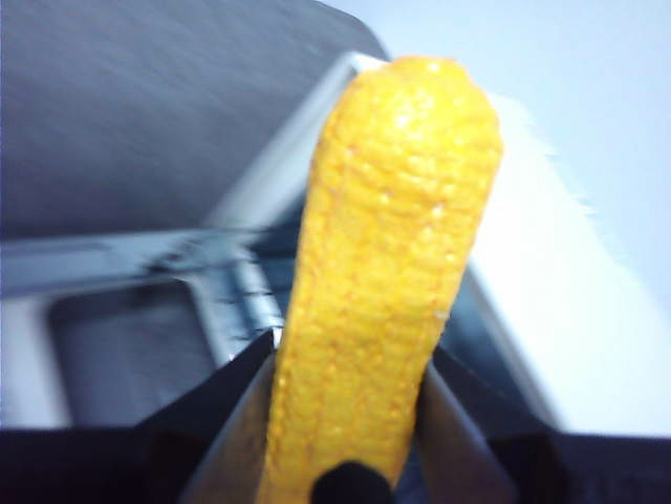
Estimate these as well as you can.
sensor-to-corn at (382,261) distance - 9 centimetres
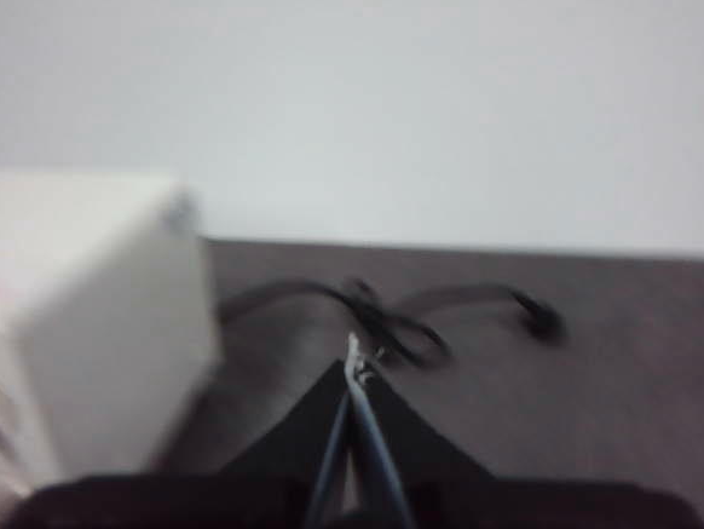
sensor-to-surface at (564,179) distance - 69 centimetres
